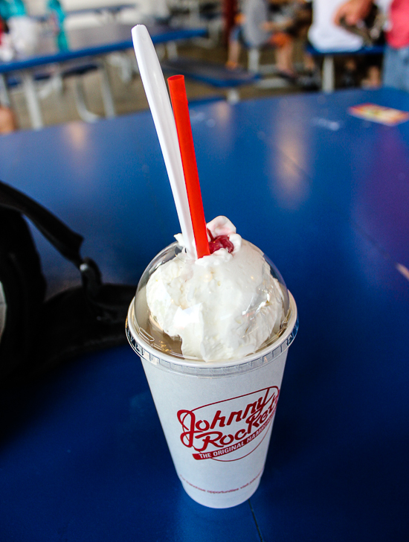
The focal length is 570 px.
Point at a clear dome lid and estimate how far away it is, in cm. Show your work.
Position in the image: (210, 304)
Endpoints: (134, 307), (289, 301)
Size in the image = sqrt((289 - 134)^2 + (307 - 301)^2) = 155 px
Actual size: about 9.0 cm
Depth = focal length * actual size / size in the image = 570 * 9.0 / 155 = 33.1 cm
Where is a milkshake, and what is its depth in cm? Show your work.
Position in the image: (214, 359)
Endpoints: (207, 223), (221, 507)
Size in the image = sqrt((221 - 207)^2 + (507 - 223)^2) = 284 px
Actual size: about 16.7 cm
Depth = focal length * actual size / size in the image = 570 * 16.7 / 284 = 33.5 cm
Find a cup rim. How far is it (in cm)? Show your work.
Position in the image: (212, 365)
Endpoints: (136, 352), (286, 349)
Size in the image = sqrt((286 - 136)^2 + (352 - 349)^2) = 150 px
Actual size: about 8.5 cm
Depth = focal length * actual size / size in the image = 570 * 8.5 / 150 = 32.3 cm
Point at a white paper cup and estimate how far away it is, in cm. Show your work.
Position in the image: (217, 413)
Endpoints: (132, 301), (227, 507)
Size in the image = sqrt((227 - 132)^2 + (507 - 301)^2) = 227 px
Actual size: about 13.6 cm
Depth = focal length * actual size / size in the image = 570 * 13.6 / 227 = 34.1 cm
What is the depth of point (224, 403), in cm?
32.8
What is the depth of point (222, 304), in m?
0.321
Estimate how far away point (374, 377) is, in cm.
44.9
